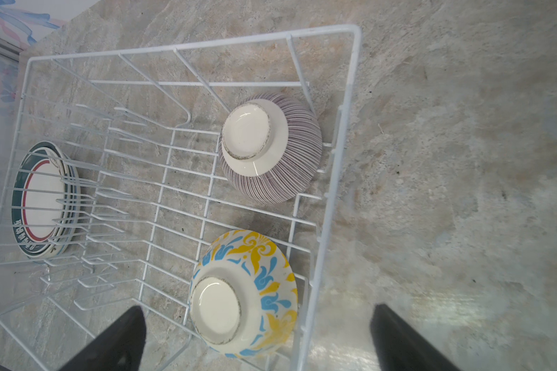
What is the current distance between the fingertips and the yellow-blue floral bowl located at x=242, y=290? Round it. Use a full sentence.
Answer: The gap between the jaw tips and the yellow-blue floral bowl located at x=242, y=290 is about 12 cm.
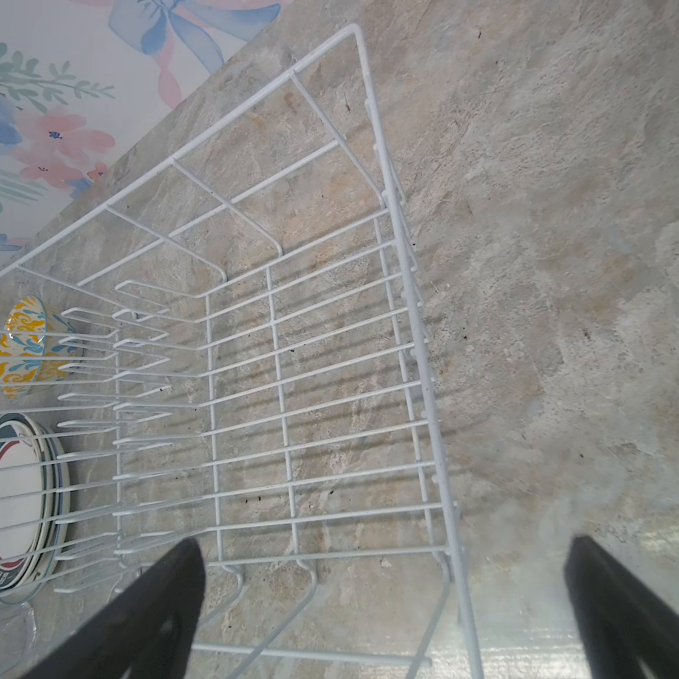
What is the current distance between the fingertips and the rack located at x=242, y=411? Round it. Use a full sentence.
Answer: The gap between the jaw tips and the rack located at x=242, y=411 is about 30 cm.
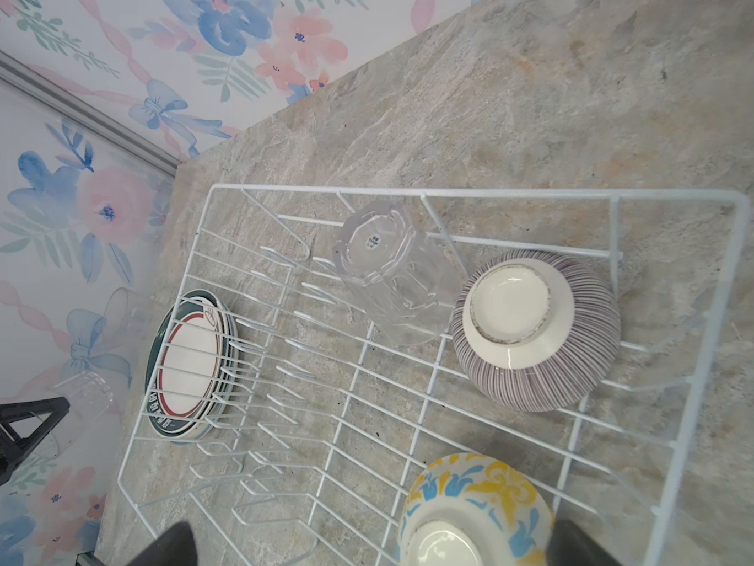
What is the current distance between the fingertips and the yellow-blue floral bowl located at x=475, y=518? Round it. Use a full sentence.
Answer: The gap between the jaw tips and the yellow-blue floral bowl located at x=475, y=518 is about 16 cm.
